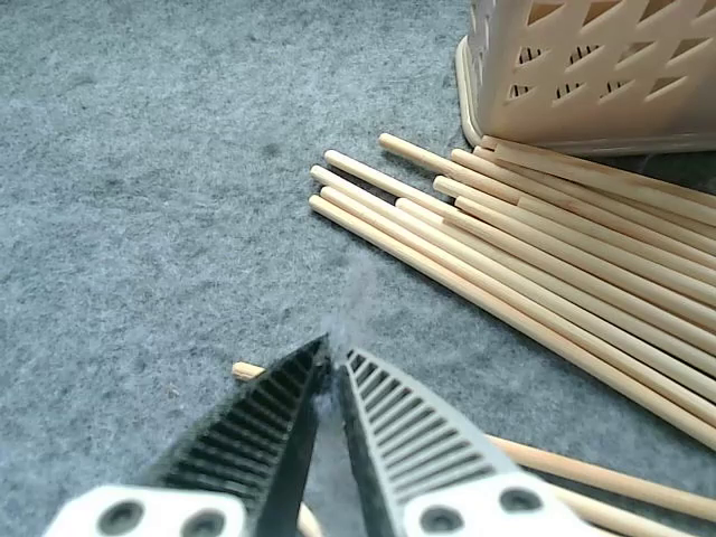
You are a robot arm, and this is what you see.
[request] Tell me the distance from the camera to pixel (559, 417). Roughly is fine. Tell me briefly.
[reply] Roughly 0.16 metres.
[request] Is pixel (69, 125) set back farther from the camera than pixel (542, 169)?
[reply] Yes.
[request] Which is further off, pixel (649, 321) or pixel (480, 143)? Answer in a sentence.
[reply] It would be pixel (480, 143).
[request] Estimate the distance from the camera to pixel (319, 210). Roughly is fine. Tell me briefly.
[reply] 0.20 metres from the camera.
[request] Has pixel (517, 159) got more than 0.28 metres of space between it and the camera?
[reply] No.
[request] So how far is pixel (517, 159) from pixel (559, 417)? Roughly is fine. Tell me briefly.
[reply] ~0.09 metres
